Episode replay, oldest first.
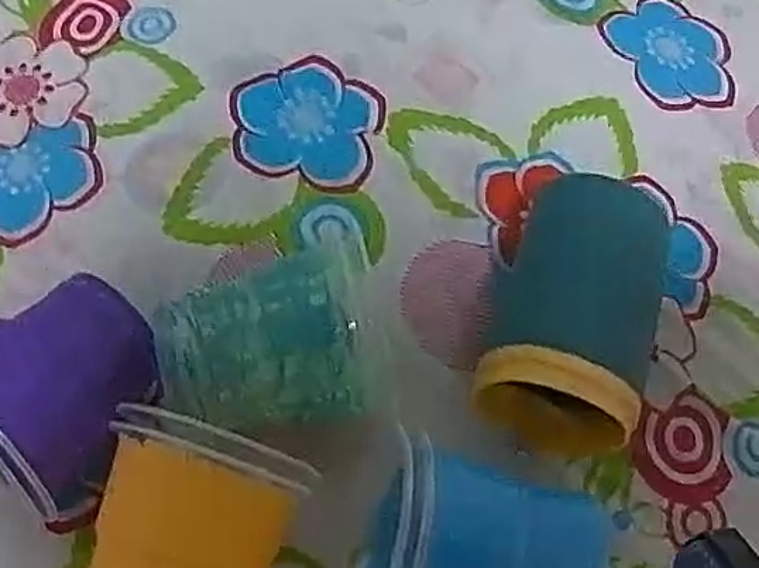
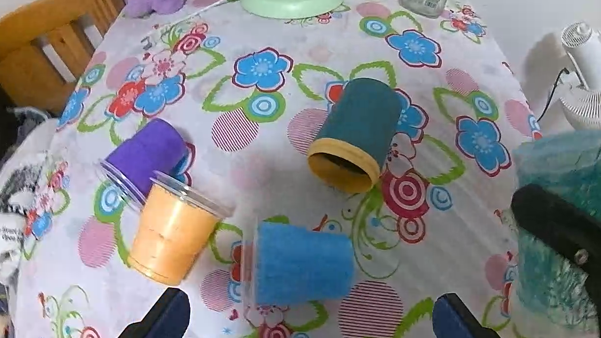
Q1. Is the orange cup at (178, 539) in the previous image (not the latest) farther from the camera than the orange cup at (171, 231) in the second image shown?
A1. Yes.

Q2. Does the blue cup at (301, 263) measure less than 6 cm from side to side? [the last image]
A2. No.

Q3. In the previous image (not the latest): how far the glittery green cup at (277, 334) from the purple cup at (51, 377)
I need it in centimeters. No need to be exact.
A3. 8 cm.

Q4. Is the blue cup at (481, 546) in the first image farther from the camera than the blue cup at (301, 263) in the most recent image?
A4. Yes.

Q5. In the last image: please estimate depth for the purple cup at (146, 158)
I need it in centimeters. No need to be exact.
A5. 25 cm.

